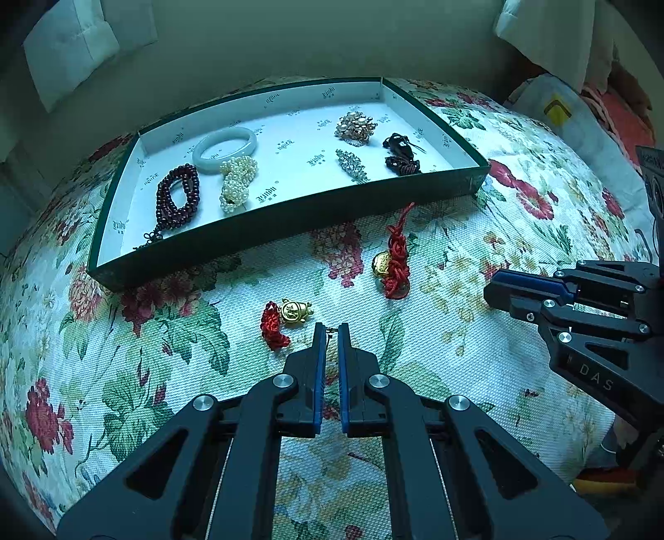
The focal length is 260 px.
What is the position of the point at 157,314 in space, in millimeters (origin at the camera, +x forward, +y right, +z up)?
(144, -119, -32)

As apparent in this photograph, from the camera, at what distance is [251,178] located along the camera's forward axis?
20.3cm

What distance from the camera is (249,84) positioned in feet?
1.150

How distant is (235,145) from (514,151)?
0.365m

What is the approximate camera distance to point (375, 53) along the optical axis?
0.416 m

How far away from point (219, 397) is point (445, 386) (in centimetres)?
13.0

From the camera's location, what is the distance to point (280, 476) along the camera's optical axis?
0.101m

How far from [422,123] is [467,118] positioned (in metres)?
0.137

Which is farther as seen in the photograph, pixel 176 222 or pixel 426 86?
pixel 426 86

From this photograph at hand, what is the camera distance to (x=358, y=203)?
0.170 meters

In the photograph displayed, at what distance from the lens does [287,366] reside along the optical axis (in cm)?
9.0

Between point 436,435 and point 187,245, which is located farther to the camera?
point 187,245

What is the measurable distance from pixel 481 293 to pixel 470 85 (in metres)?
0.719

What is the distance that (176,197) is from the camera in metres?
0.196

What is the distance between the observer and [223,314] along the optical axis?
0.147 m

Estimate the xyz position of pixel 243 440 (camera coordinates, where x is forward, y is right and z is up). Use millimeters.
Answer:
(52, -22, -44)

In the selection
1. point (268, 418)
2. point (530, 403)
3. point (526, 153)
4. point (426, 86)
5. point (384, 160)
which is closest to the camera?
point (268, 418)

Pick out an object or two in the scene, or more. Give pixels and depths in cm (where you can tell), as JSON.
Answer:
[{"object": "dark red bead bracelet", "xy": [176, 202]}, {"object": "dark green tray", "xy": [257, 237], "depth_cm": 16.4}, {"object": "gold coin", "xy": [392, 260], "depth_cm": 15.6}, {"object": "small gold earring", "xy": [331, 330]}, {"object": "gold charm", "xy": [286, 316], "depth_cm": 14.2}, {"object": "dark pendant", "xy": [401, 156], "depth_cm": 22.0}]
